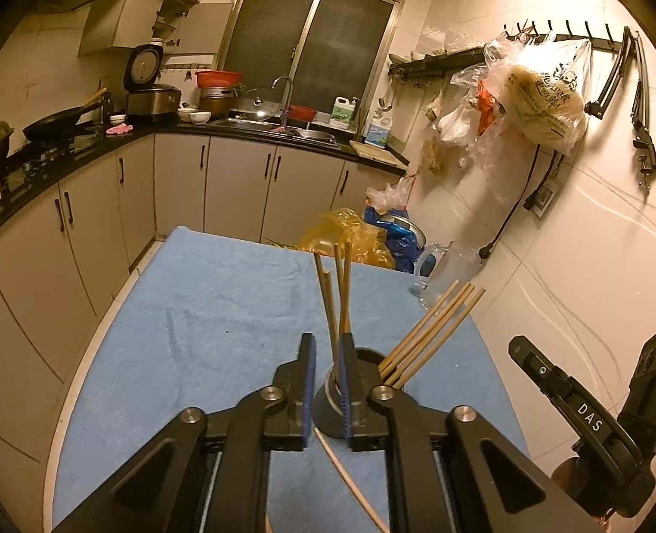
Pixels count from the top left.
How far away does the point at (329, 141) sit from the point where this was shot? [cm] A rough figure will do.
About 140 centimetres.
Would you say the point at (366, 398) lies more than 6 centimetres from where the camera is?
yep
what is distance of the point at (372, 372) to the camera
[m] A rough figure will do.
About 0.09 metres from the camera.
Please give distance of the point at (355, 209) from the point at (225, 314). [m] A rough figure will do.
~1.23 metres
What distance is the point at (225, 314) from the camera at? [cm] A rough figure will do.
It's roughly 39 centimetres from the lens.
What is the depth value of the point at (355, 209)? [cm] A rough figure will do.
Depth: 150 centimetres.
